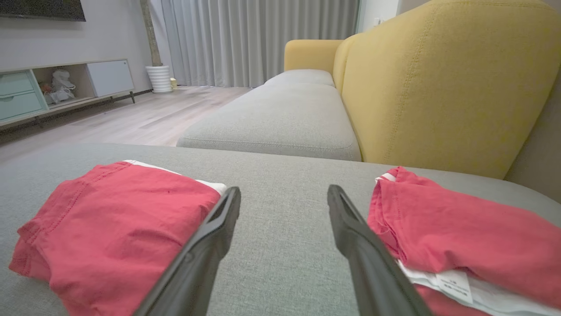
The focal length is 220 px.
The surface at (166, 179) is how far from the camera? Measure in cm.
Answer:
25.4 centimetres
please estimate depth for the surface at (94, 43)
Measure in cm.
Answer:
231.2 centimetres
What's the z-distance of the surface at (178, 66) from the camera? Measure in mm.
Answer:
3774 millimetres
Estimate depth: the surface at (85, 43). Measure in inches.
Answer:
87.3 inches
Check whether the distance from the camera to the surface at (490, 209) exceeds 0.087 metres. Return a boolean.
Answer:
true
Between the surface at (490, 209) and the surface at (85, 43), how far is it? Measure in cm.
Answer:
340.0 centimetres
